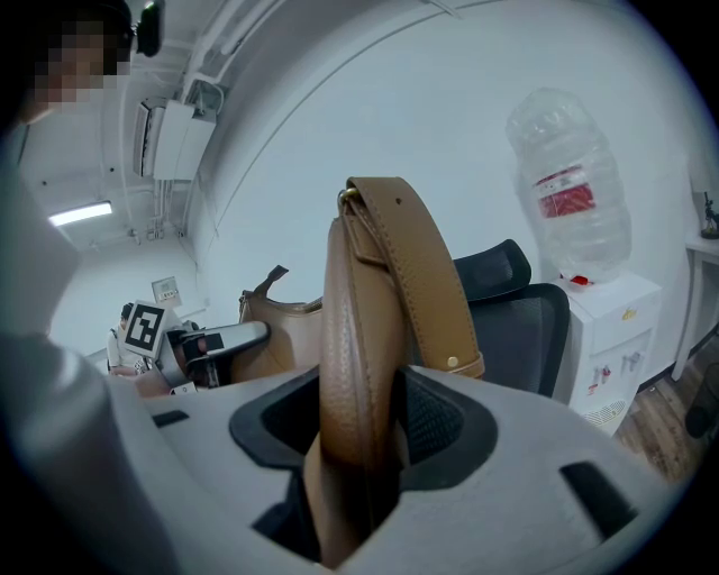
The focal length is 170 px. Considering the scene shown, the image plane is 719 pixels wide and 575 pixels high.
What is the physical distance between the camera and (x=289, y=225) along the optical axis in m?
0.939

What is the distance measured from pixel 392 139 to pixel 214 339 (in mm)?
804

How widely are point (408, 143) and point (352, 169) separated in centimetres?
26.3

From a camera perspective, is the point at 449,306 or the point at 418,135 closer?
the point at 449,306

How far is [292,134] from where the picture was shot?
2.517ft

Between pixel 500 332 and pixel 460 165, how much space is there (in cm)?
56.2

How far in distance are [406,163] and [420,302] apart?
26.10 inches

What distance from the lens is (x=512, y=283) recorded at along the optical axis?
1.094 ft

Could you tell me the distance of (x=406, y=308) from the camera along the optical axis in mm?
108

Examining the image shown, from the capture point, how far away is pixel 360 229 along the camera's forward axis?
0.117 metres

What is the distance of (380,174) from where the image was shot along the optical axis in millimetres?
618

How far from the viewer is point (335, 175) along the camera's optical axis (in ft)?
2.343

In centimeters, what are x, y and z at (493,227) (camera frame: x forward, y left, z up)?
(47.1, -44.3, 18.9)

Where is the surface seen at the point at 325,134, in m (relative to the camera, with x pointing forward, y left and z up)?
(0.676, 0.183, 0.748)

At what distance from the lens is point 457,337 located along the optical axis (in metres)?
0.108

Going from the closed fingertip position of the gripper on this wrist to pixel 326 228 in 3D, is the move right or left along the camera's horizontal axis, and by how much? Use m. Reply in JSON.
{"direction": "left", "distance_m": 0.170}

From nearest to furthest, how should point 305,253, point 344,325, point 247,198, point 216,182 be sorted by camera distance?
point 344,325
point 305,253
point 247,198
point 216,182

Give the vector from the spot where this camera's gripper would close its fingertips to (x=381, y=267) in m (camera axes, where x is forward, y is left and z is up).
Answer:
(0.005, -0.020, 0.064)

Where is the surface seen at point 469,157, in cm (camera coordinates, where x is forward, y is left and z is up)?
(44.5, -36.8, 43.3)

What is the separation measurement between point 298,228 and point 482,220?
88.5 centimetres

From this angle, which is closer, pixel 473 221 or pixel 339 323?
pixel 339 323

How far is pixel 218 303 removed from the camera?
2.119 meters

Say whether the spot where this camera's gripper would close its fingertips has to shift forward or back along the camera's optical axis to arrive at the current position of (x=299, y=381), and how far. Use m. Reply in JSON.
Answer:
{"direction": "back", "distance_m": 0.027}

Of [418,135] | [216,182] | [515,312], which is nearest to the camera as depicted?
[515,312]

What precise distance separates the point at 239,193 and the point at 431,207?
1510 mm

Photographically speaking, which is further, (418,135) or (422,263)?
(418,135)

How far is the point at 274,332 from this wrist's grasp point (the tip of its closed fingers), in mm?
115
